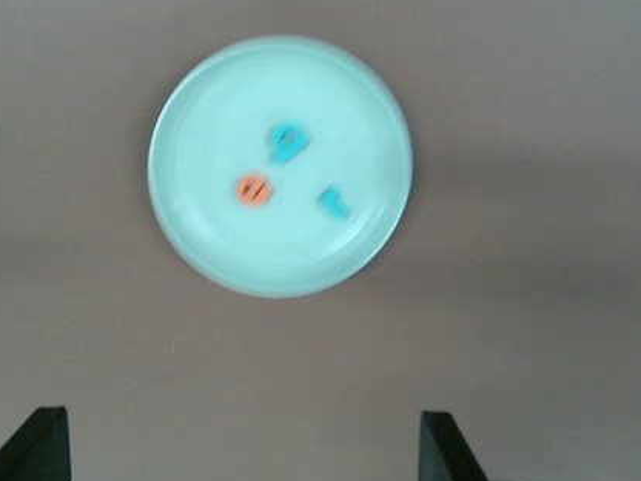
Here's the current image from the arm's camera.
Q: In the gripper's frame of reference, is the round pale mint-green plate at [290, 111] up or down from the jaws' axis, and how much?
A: Up by 9.8 centimetres
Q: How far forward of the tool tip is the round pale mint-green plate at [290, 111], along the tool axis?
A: 30.7 centimetres
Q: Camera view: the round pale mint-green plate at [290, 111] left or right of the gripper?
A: Right
